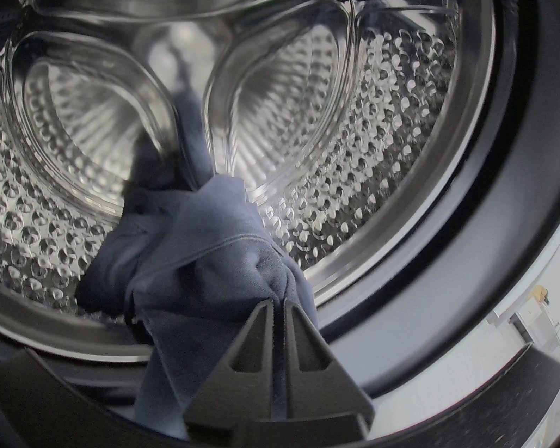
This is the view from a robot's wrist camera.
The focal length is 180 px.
nearer to lens (the spot at 410,145 / the drum @ 331,147) = The spot at 410,145
the spot at 431,113 distance to camera = 153mm
distance camera to the spot at 296,83 = 235mm
range to the spot at 358,350 = 96mm
the spot at 299,245 depth from viewpoint = 279mm
the spot at 392,109 distance from viewpoint = 197mm
